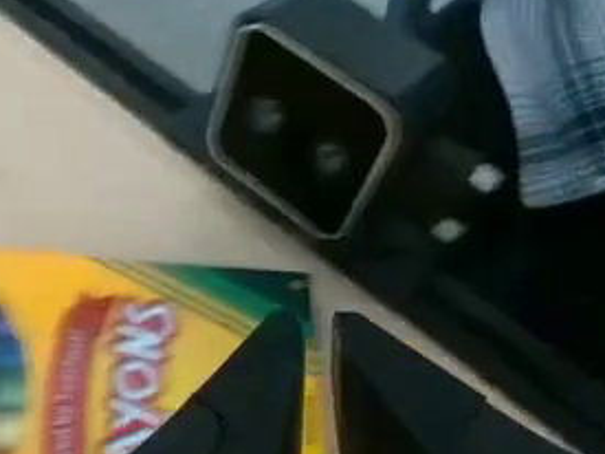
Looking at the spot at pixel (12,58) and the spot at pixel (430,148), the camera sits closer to the spot at pixel (430,148).
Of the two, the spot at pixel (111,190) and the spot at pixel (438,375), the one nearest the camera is the spot at pixel (438,375).
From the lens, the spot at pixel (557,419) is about 17.1 cm away.
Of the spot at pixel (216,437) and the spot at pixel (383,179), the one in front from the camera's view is the spot at pixel (216,437).
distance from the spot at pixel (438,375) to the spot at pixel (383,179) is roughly 7.8 cm
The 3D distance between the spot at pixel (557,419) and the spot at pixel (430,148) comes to 7.0 cm.
